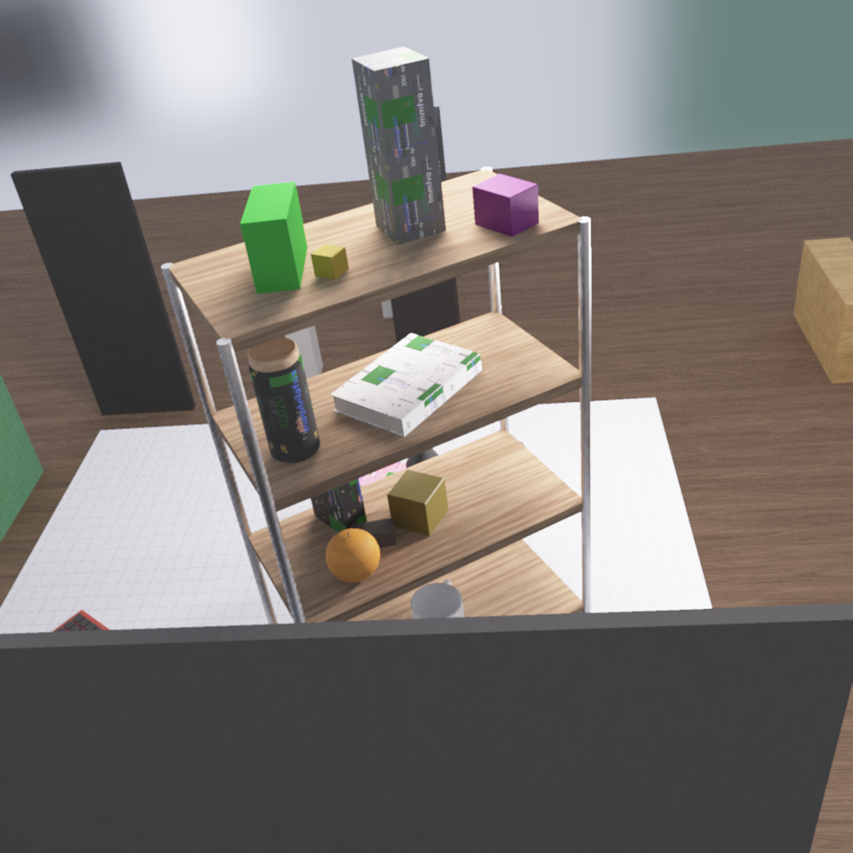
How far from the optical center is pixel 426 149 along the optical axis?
107.4 centimetres

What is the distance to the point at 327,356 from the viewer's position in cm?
413.8

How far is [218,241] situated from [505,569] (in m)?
4.16

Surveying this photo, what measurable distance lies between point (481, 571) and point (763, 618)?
79.0 cm

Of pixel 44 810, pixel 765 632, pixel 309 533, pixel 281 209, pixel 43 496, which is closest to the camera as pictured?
pixel 765 632

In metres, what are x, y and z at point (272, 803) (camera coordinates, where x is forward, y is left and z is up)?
(1.062, 0.177, -0.434)

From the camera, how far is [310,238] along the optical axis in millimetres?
1166

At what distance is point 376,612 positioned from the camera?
1.55 metres

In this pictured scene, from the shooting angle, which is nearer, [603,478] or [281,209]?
[281,209]

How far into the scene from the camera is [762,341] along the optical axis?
386.2 centimetres

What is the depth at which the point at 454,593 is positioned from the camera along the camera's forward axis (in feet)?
4.76

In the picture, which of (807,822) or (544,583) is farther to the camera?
(544,583)

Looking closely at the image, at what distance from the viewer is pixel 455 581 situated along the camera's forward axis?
1.59 metres

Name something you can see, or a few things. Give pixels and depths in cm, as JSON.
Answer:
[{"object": "jar", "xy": [284, 400], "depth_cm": 110.2}, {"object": "block", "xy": [418, 501], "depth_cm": 132.9}]

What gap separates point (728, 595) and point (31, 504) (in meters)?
2.51

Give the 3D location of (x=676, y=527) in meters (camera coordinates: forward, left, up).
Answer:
(1.670, -0.453, -0.183)

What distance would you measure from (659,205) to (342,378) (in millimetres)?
4183

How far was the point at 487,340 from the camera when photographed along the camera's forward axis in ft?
4.45
